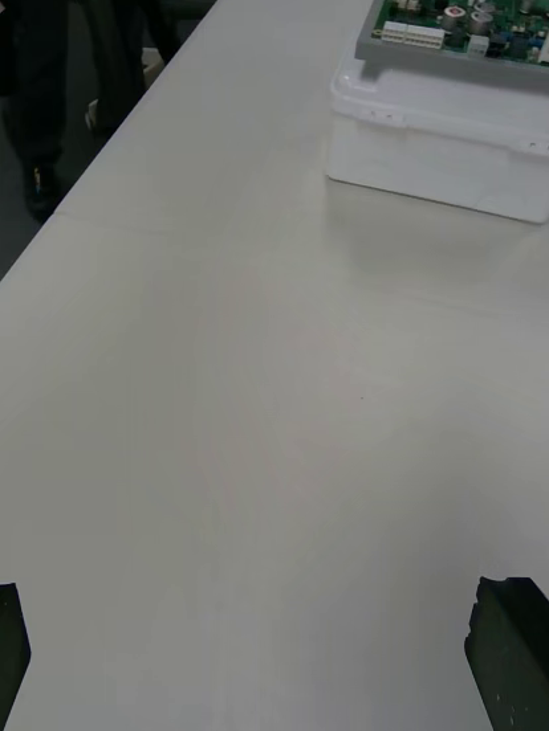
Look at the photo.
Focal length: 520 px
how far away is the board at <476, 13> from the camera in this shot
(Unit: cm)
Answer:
The depth is 44.2 cm.
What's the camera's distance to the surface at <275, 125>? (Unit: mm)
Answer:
That's 630 mm.
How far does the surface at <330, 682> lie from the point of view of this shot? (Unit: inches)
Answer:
The surface at <330, 682> sits about 12.5 in away.
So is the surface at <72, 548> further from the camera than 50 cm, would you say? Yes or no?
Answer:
No.
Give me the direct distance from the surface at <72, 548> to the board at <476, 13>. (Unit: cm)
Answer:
Best guess: 53.6 cm.
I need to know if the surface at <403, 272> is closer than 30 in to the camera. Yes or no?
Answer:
Yes.
